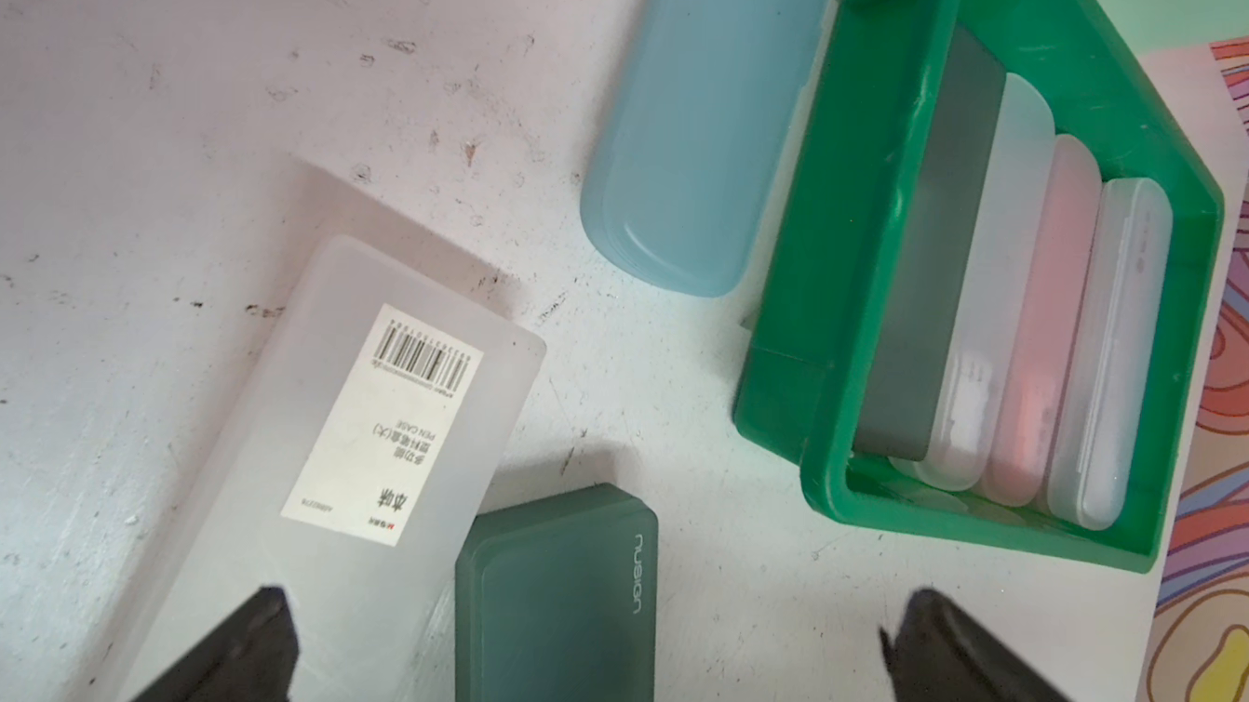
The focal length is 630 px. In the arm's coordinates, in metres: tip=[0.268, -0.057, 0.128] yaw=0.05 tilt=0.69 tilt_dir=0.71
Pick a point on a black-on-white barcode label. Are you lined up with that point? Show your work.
Black-on-white barcode label: pixel (381, 438)
Where the gripper would land, going straight down: (408, 448)
Gap right in the picture ≈ -0.008 m
Gap up in the picture ≈ 0.004 m
Picture right, in the arm's axes = (cos(yaw), sin(yaw)) = (cos(0.05), sin(0.05)) = (0.999, 0.050)
Picture up, in the arm's axes = (-sin(yaw), cos(yaw)) = (-0.050, 0.999)
Move = gap right × picture right + gap up × picture up = -0.008 × (0.999, 0.050) + 0.004 × (-0.050, 0.999) = (-0.008, 0.004) m
Target = tip + move = (0.268, -0.057) + (-0.008, 0.004) = (0.260, -0.053) m
Length of the move = √((-0.008)² + 0.004²) = 0.009 m
Lined up (within 0.02 m)? 0.009 < 0.02, so yes
